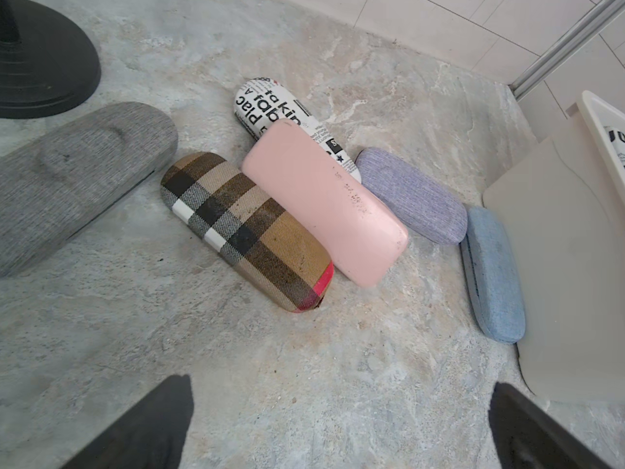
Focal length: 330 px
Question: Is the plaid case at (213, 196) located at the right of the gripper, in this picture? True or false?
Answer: False

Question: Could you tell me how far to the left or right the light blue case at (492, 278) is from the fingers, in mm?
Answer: Best guess: 168 mm right.

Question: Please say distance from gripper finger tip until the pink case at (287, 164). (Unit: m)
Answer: 0.222 m from the fingertips.

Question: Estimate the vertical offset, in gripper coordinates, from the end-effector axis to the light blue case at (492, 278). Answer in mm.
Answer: You'd move 154 mm down.

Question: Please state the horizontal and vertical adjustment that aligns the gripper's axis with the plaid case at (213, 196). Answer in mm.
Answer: The gripper should go 104 mm left and 27 mm down.

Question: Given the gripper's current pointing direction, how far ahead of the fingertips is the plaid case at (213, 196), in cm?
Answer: It's 17.0 cm.

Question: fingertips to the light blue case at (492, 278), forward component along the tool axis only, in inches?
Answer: 9.1 in from the fingertips.

